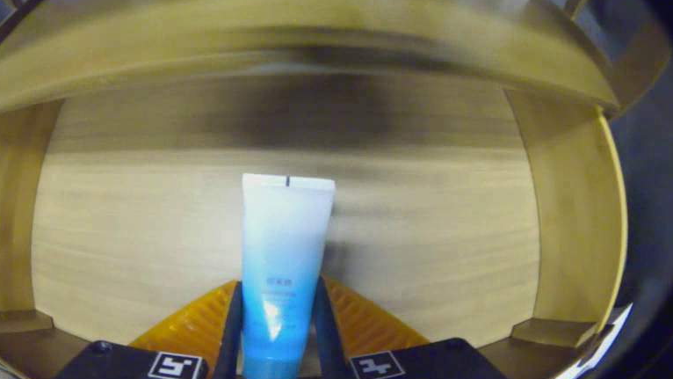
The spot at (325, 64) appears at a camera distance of 9.5 centimetres.
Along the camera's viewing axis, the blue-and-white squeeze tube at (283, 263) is 11.5 centimetres out.
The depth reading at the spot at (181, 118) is 18.4 centimetres.
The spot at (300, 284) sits 11.7 centimetres from the camera.
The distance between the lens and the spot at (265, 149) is 18.5 centimetres.
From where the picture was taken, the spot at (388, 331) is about 9.1 centimetres away.
